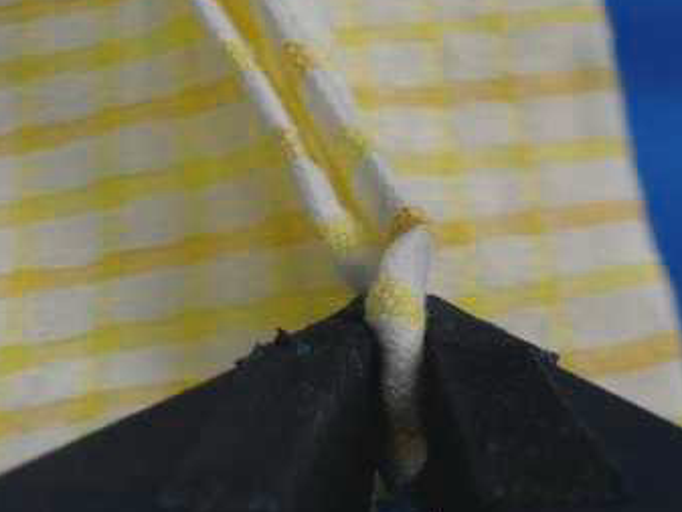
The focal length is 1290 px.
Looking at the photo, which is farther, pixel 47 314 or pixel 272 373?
pixel 47 314

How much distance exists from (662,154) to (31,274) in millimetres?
106

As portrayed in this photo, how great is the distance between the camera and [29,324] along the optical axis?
0.198 metres

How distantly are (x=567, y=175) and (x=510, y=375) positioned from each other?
4.03 inches

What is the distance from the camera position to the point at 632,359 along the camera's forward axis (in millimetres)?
200

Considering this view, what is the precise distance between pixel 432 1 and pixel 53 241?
7.7cm

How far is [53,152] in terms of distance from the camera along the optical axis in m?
0.209

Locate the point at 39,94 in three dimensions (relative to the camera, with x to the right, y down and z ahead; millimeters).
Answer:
(-49, -26, 213)

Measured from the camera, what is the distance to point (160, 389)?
7.66 inches

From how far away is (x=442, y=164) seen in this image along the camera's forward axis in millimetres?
214

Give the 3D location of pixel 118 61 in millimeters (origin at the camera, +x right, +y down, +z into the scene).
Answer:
(-36, -31, 210)

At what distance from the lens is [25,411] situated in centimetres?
19.5

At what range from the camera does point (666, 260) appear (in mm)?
212

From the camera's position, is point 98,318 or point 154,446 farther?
point 98,318

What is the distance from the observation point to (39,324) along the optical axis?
7.79 inches

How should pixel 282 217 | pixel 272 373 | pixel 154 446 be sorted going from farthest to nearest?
1. pixel 282 217
2. pixel 272 373
3. pixel 154 446

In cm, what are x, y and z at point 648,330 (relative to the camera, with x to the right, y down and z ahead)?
(4.9, 1.2, 20.2)

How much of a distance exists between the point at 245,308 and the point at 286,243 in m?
0.012

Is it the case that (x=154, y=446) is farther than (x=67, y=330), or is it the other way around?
(x=67, y=330)

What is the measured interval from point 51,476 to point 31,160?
0.128m

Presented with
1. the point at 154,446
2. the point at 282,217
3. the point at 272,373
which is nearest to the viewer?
the point at 154,446

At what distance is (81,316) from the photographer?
0.198 m

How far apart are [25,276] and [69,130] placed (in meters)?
0.025
